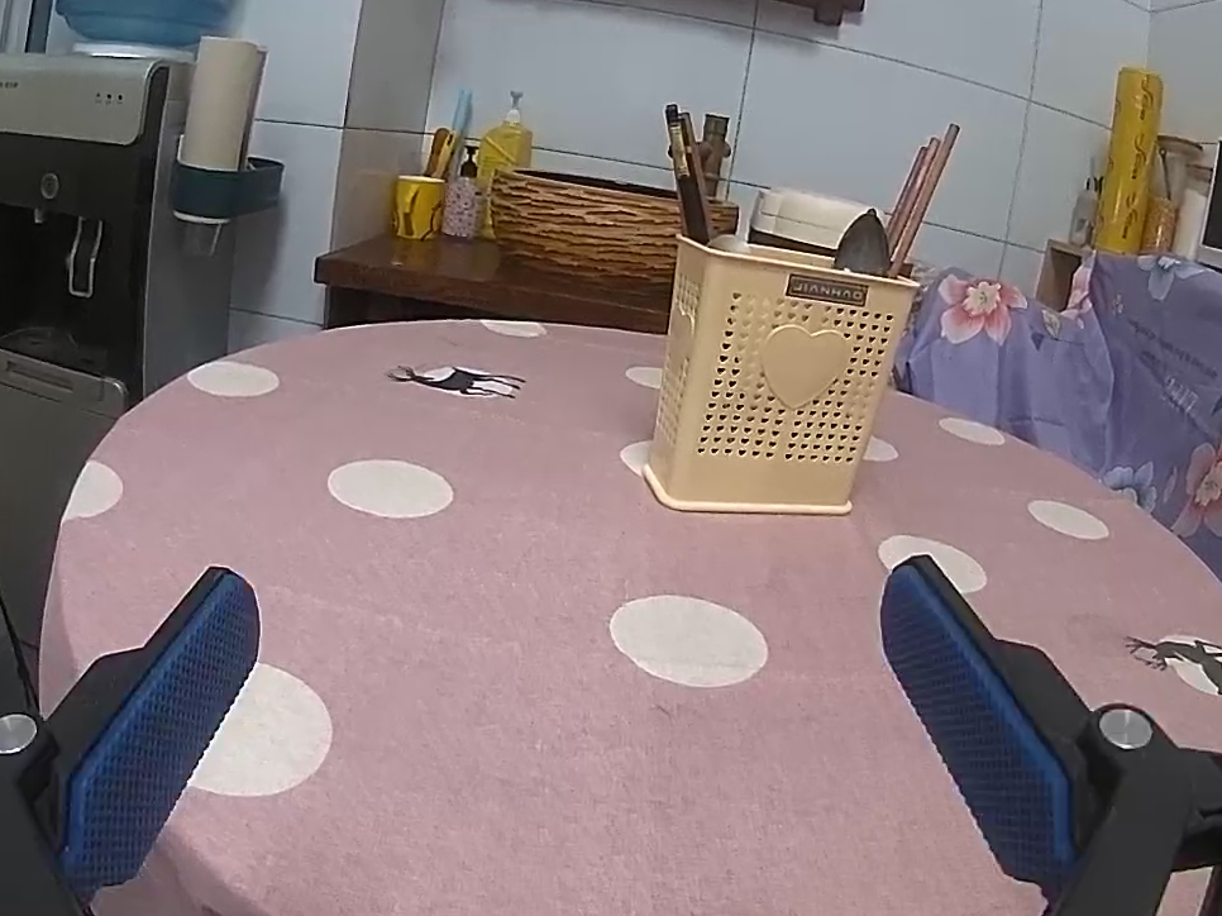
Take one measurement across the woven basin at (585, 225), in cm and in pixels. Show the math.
Real size ~ 13.1 cm
Edges: (577, 272), (591, 178)
Size in the image = sqrt((591 - 577)**2 + (272 - 178)**2) = 95 px
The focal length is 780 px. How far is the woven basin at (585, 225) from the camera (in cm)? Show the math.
Distance from the camera = focal length * real size / size in the image = 780 * 13.1 / 95 = 107.6 cm
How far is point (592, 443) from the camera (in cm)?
53.6
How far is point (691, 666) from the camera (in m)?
0.305
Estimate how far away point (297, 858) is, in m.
0.179
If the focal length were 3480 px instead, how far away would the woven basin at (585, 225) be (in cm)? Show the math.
Distance from the camera = focal length * real size / size in the image = 3480 * 13.1 / 95 = 479.9 cm
